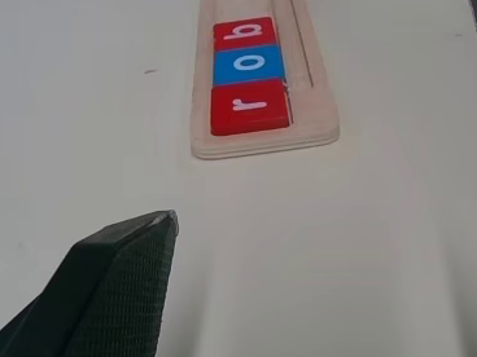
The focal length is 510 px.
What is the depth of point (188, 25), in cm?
28.7
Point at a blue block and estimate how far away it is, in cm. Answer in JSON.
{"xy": [261, 61], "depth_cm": 24.3}
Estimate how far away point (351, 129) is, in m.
0.216
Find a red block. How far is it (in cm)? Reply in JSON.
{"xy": [246, 106], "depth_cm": 21.8}
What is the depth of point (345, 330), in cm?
15.0
